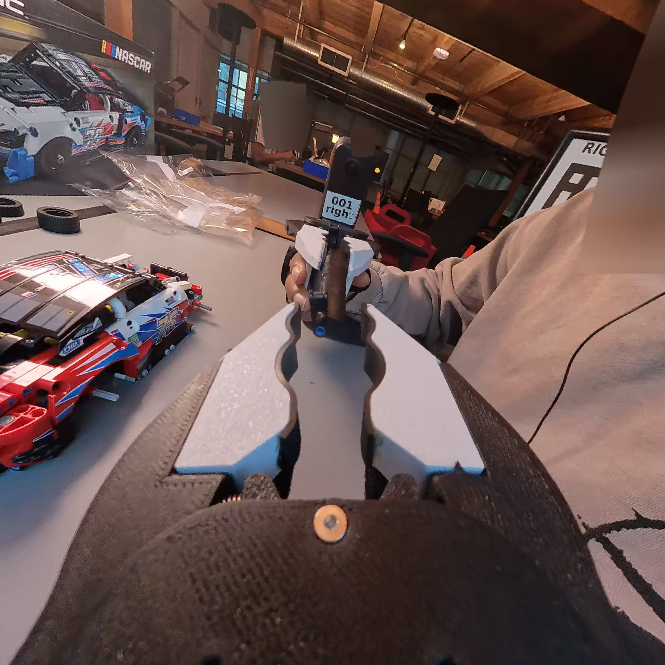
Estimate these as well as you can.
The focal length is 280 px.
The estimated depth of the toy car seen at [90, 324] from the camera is 19.0 centimeters.
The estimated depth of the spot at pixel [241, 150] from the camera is 279.0 centimeters.
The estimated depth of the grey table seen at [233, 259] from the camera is 51.0 centimeters.
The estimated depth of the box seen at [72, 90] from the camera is 44.4 centimeters.
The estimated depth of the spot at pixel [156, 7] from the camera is 393.6 centimeters.
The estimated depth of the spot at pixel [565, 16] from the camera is 280.5 centimeters.
